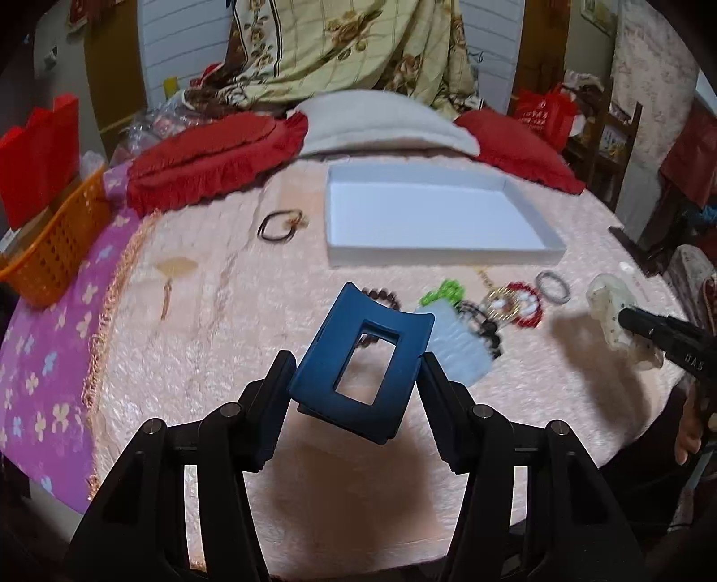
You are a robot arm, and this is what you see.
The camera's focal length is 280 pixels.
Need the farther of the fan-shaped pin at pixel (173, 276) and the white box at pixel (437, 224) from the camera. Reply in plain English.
That's the white box.
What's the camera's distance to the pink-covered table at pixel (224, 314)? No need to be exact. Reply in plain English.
Its depth is about 0.26 m.
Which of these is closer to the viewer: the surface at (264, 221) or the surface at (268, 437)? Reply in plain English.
The surface at (268, 437) is nearer.
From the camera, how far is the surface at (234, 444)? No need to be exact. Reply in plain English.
It's 0.07 m away.
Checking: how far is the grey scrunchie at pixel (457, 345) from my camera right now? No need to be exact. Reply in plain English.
0.21 m from the camera.
